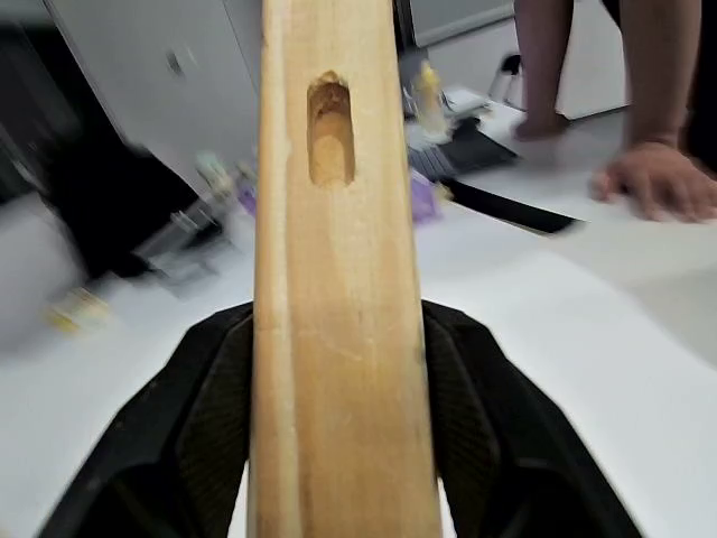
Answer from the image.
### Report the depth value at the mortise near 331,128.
3.8 in.

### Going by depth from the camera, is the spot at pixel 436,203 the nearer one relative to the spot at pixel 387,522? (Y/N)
N.

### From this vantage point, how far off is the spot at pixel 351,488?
2.7 in.

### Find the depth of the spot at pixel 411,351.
3.0 in.

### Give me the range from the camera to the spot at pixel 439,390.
2.9 in.

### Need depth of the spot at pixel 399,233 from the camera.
3.3 in.

